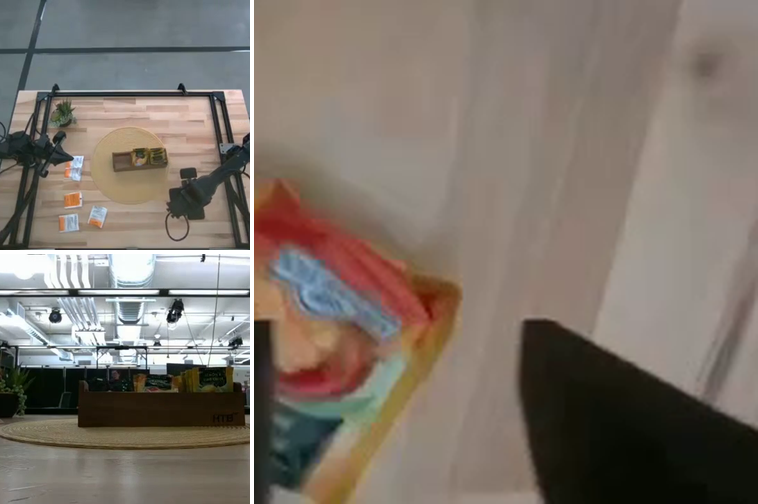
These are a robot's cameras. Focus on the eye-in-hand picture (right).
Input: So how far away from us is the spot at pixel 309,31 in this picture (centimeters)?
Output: approx. 16.0 centimeters
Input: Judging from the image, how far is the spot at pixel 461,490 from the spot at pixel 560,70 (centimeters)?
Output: approx. 12.2 centimeters
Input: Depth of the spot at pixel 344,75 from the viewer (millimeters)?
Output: approx. 167 millimeters
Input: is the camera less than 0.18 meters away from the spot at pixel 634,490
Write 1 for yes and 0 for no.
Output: 1
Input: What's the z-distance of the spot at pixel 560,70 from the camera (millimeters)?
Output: approx. 181 millimeters
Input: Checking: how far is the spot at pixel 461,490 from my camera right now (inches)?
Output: approx. 9.4 inches
